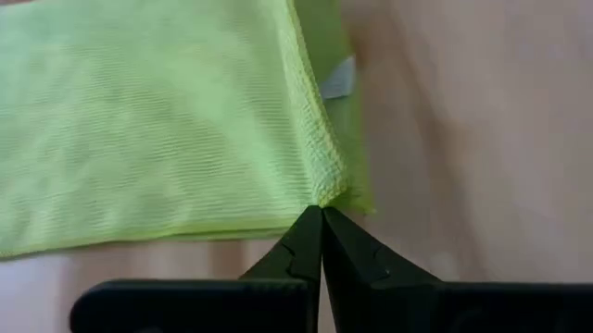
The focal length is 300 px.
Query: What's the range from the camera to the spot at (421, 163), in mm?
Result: 132
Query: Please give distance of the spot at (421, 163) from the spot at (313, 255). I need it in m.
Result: 0.084
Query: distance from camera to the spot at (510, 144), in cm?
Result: 13.1
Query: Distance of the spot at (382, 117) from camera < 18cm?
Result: yes
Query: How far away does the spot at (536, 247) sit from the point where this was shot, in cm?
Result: 11.7
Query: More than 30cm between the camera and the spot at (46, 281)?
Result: no
